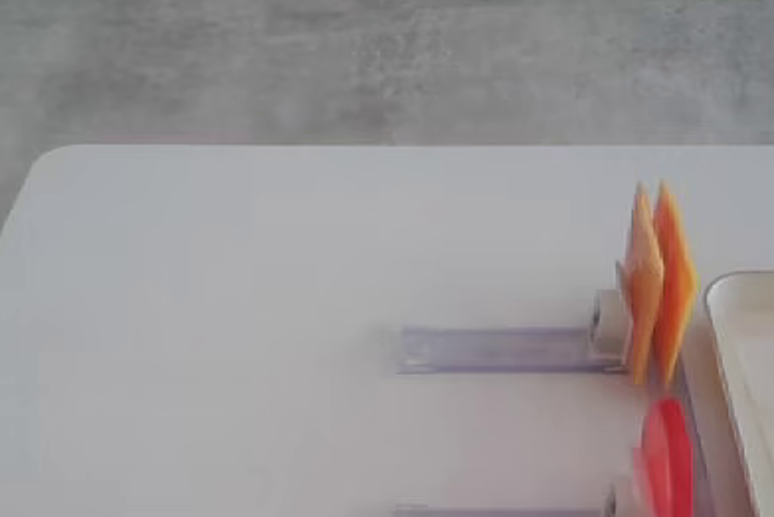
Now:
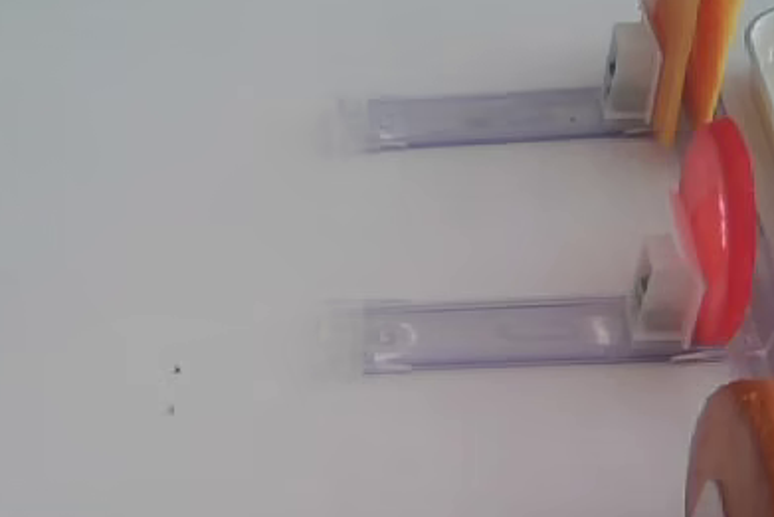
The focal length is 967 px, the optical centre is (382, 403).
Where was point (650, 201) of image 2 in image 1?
[623, 429]
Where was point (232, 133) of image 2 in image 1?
[294, 352]
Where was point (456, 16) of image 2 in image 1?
[475, 257]
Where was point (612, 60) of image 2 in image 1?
[596, 314]
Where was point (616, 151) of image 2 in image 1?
[598, 384]
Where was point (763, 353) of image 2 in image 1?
out of view
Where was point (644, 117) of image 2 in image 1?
[620, 359]
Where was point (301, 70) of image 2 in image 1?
[350, 298]
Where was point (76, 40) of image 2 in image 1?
[169, 263]
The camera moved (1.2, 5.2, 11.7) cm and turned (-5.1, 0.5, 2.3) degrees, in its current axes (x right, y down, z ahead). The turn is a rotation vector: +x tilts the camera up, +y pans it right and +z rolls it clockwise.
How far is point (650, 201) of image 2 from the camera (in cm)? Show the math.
In image 1: (623, 429)
Lens distortion: small
With the camera's turn undone = (623, 429) rotated by (5.1, -0.5, -2.3) degrees = (614, 333)
Disparity in y = 333 - 201 = 132 px
Pixels from centre = 333 - 403 = -70 px
Depth = (focal length * move down - pixels from centre * move ahead) / disparity = (967 * 5.2 - (-70) * 11.7) / 132 = (5028.4 - (-819)) / 132 = 5847.4 / 132 = 44.3 cm
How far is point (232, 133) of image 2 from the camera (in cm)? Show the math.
In image 1: (294, 352)
Lens distortion: small
With the camera's turn undone = (294, 352) rotated by (5.1, -0.5, -2.3) degrees = (281, 269)
Disparity in y = 269 - 133 = 136 px
Pixels from centre = 269 - 403 = -134 px
Depth = (focal length * move down - pixels from centre * move ahead) / disparity = (967 * 5.2 - (-134) * 11.7) / 136 = (5028.4 - (-1567.8)) / 136 = 6596.2 / 136 = 48.5 cm
